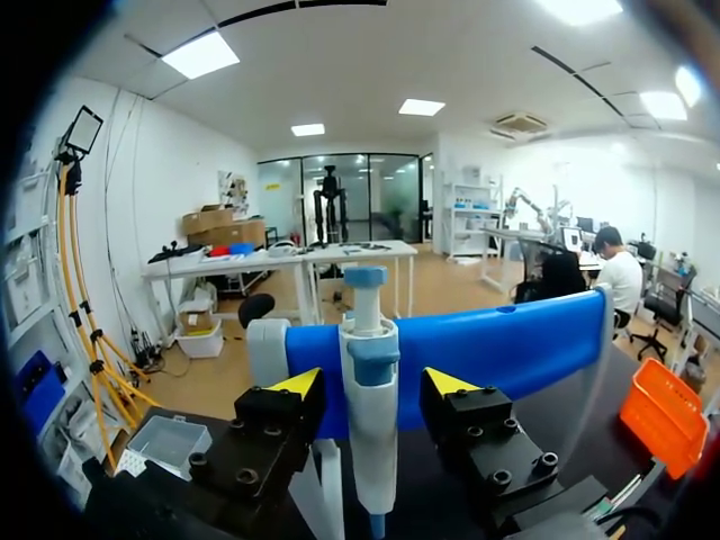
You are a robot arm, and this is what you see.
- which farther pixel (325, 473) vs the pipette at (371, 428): Pixel (325, 473)
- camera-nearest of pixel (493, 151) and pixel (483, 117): Pixel (483, 117)
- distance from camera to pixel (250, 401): 7.1 cm
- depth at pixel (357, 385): 8.8 cm
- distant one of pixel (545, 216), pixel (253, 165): Pixel (253, 165)
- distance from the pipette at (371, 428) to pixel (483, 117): 427.5 cm
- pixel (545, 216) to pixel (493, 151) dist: 286.2 cm
